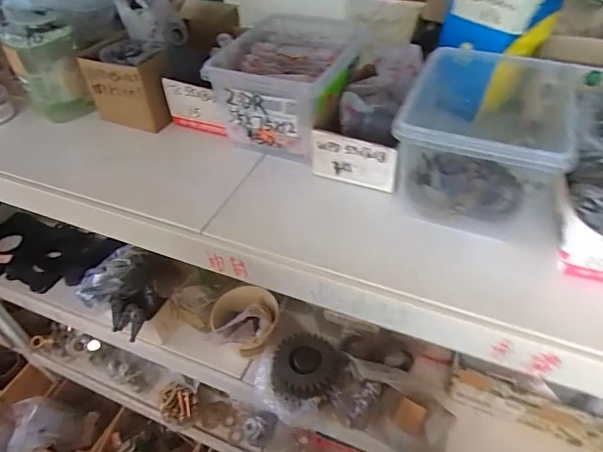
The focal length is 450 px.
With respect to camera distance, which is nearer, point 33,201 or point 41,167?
point 33,201

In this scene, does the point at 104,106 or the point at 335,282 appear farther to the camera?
the point at 104,106

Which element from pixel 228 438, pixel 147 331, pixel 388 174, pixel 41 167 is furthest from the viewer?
pixel 228 438

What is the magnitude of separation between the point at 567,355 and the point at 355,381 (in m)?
0.352

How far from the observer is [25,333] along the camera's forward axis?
43.13 inches

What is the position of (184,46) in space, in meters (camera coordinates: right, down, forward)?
(-0.158, -0.242, 0.603)

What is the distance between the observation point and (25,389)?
49.44 inches

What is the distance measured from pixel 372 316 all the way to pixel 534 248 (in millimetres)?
187

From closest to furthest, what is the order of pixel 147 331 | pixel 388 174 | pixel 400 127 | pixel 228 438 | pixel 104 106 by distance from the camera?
pixel 400 127
pixel 388 174
pixel 104 106
pixel 147 331
pixel 228 438

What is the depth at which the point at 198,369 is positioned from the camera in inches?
30.54

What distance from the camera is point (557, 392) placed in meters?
0.623

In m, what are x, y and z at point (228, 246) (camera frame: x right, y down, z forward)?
(-0.078, 0.023, 0.483)

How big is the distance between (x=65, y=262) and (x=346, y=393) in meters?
0.621

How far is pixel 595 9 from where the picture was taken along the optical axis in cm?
70.7

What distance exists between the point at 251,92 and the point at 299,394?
1.426 feet

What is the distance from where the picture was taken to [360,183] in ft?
1.806

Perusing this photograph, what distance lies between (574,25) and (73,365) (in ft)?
4.187

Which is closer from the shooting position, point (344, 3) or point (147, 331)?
point (147, 331)

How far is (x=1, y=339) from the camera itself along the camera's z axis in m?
1.124

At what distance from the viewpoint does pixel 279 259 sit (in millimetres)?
469

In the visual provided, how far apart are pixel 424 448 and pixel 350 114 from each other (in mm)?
476

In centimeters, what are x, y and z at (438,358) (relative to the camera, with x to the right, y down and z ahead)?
(23.1, 22.2, 75.2)

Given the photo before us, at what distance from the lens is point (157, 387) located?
3.528ft
